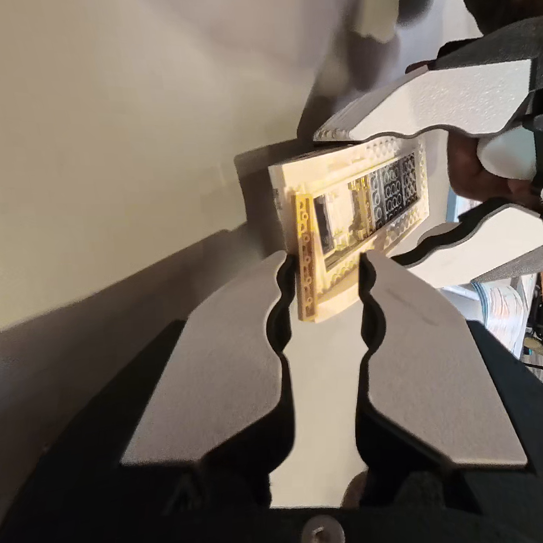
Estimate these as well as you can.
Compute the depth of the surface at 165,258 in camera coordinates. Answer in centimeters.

13.7 centimeters

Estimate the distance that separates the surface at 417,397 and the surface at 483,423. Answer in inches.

0.5 inches

